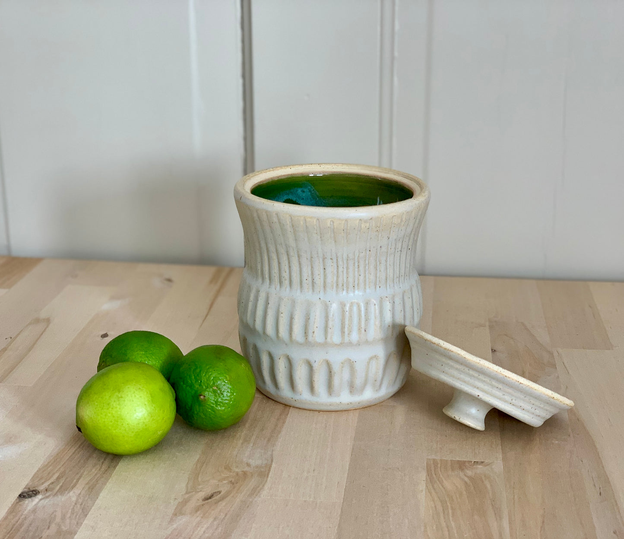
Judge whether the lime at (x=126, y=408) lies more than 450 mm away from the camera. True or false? true
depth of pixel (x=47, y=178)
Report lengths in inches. About 36.1 in from the camera.
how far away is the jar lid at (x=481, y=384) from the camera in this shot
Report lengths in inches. The depth is 24.9 in.
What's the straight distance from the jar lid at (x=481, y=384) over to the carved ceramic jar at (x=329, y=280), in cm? The distance is about 10.5 cm.
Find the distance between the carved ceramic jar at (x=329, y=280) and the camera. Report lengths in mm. I'd say 645 mm.
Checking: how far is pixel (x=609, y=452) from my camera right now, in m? That's 0.635 m.
